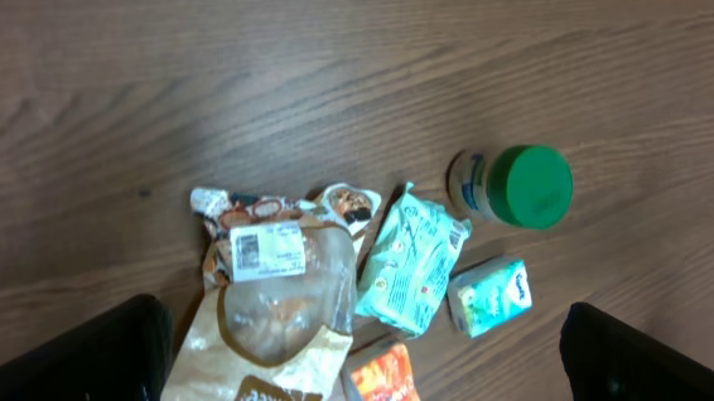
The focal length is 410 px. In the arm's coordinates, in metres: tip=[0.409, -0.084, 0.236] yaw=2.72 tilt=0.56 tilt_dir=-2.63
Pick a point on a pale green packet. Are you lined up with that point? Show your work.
Pale green packet: pixel (421, 237)
Spot straight below the gripper: (261, 220)
Error right in the image ≈ 0.136 m
Error up in the image ≈ -0.022 m
Image right, in the arm's axes = (cos(yaw), sin(yaw)) = (cos(2.72), sin(2.72)) = (-0.912, 0.409)
Image up, in the arm's axes = (-sin(yaw), cos(yaw)) = (-0.409, -0.912)
Move = error right × image right + error up × image up = 0.136 × (-0.912, 0.409) + (-0.022) × (-0.409, -0.912) = (-0.115, 0.076) m
Target = tip + move = (0.409, -0.084) + (-0.115, 0.076) = (0.294, -0.008) m
Length of the move = √((-0.115)² + 0.076²) = 0.138 m
Lined up (within 0.02 m)? 0.138 ≥ 0.02, so no
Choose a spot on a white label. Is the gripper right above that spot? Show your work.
White label: pixel (268, 249)
Spot straight below the gripper: (261, 220)
Error right in the image ≈ 0.004 m
Error up in the image ≈ -0.019 m
Image right, in the arm's axes = (cos(yaw), sin(yaw)) = (cos(2.72), sin(2.72)) = (-0.912, 0.409)
Image up, in the arm's axes = (-sin(yaw), cos(yaw)) = (-0.409, -0.912)
Move = error right × image right + error up × image up = 0.004 × (-0.912, 0.409) + (-0.019) × (-0.409, -0.912) = (0.004, 0.019) m
Target = tip + move = (0.409, -0.084) + (0.004, 0.019) = (0.413, -0.065) m
Length of the move = √(0.004² + 0.019²) = 0.019 m
Lined up (within 0.02 m)? 0.019 < 0.02, so yes
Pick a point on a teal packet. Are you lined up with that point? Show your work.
Teal packet: pixel (490, 289)
Spot straight below the gripper: (261, 220)
Error right in the image ≈ 0.206 m
Error up in the image ≈ -0.073 m
Image right, in the arm's axes = (cos(yaw), sin(yaw)) = (cos(2.72), sin(2.72)) = (-0.912, 0.409)
Image up, in the arm's axes = (-sin(yaw), cos(yaw)) = (-0.409, -0.912)
Move = error right × image right + error up × image up = 0.206 × (-0.912, 0.409) + (-0.073) × (-0.409, -0.912) = (-0.158, 0.151) m
Target = tip + move = (0.409, -0.084) + (-0.158, 0.151) = (0.251, 0.067) m
Length of the move = √((-0.158)² + 0.151²) = 0.219 m
Lined up (within 0.02 m)? 0.219 ≥ 0.02, so no
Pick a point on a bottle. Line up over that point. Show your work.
Bottle: pixel (509, 185)
Spot straight below the gripper: (261, 220)
Error right in the image ≈ 0.177 m
Error up in the image ≈ 0.023 m
Image right, in the arm's axes = (cos(yaw), sin(yaw)) = (cos(2.72), sin(2.72)) = (-0.912, 0.409)
Image up, in the arm's axes = (-sin(yaw), cos(yaw)) = (-0.409, -0.912)
Move = error right × image right + error up × image up = 0.177 × (-0.912, 0.409) + 0.023 × (-0.409, -0.912) = (-0.171, 0.051) m
Target = tip + move = (0.409, -0.084) + (-0.171, 0.051) = (0.238, -0.033) m
Length of the move = √((-0.171)² + 0.051²) = 0.178 m
Lined up already (within 0.02 m)? 0.178 ≥ 0.02, so no
